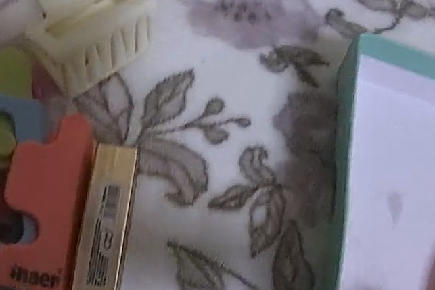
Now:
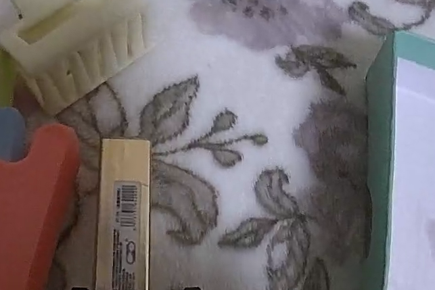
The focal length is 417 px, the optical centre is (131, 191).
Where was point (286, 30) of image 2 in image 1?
[270, 33]
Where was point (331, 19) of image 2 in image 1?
[309, 24]
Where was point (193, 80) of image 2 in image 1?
[189, 73]
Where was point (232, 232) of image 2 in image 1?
[219, 197]
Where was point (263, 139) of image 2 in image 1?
[247, 122]
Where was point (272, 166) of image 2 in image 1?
[254, 144]
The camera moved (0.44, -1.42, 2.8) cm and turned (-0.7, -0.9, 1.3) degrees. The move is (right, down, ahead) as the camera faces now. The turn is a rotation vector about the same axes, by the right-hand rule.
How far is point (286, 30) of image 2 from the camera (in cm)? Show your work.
In image 1: (270, 33)
Lens distortion: too large to triangulate
Depth: about 15.8 cm
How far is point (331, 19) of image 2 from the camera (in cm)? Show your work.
In image 1: (309, 24)
Lens distortion: too large to triangulate
Depth: about 15.9 cm
